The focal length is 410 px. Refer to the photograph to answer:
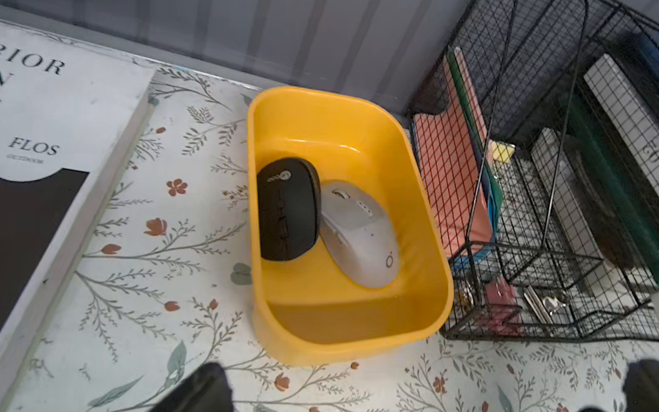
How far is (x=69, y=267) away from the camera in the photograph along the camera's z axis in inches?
13.44

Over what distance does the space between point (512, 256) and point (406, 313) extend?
0.176 m

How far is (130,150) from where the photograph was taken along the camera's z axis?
1.323ft

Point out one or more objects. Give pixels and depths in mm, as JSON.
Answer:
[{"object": "black mouse", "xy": [286, 211], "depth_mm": 369}, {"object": "pale grey mouse", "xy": [363, 236], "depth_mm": 381}, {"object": "storage box", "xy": [345, 315], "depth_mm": 376}]

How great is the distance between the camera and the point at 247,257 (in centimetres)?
38.5

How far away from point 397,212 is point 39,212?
0.275m

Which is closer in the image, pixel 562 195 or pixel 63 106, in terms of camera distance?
pixel 63 106

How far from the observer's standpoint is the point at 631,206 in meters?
0.419

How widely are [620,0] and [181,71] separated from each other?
531mm

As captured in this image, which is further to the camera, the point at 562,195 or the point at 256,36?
the point at 562,195

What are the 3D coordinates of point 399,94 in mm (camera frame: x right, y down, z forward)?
(100, -148, 561)

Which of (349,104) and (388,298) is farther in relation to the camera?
(349,104)

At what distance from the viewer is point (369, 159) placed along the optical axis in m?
0.473

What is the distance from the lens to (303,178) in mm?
379

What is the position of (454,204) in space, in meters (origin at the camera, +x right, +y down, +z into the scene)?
(0.128, -0.002, 0.405)

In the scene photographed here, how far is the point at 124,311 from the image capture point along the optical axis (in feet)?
1.111

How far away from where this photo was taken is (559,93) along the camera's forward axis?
53.3 cm

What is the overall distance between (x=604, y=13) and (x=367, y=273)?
1.385ft
